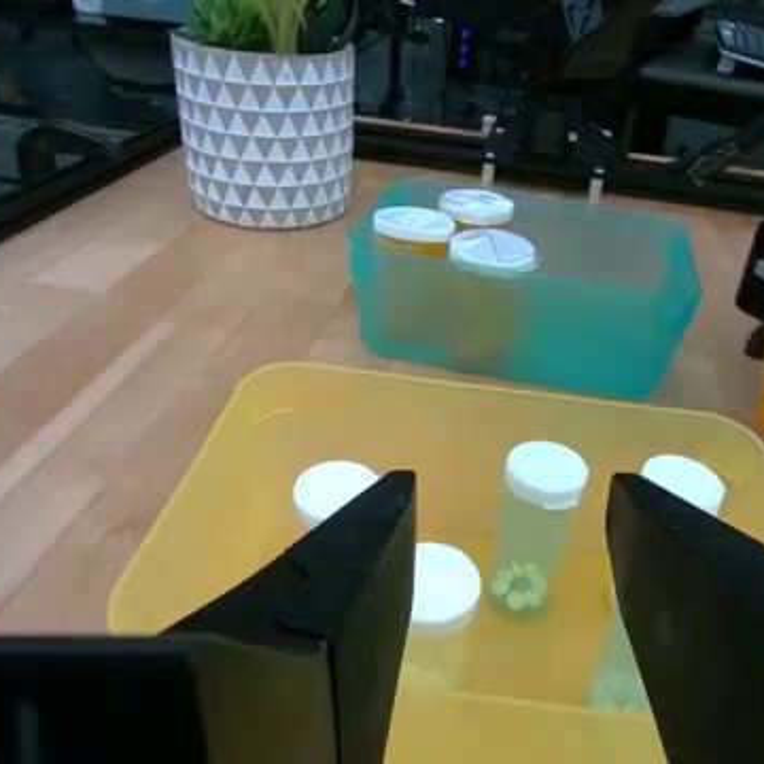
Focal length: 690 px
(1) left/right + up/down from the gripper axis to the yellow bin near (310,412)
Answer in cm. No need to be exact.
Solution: left by 6 cm, down by 4 cm
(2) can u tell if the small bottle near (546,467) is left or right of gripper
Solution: right
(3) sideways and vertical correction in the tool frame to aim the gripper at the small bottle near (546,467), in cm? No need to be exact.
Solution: right by 2 cm, down by 5 cm
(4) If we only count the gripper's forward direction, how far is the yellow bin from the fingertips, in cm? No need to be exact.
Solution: ~15 cm
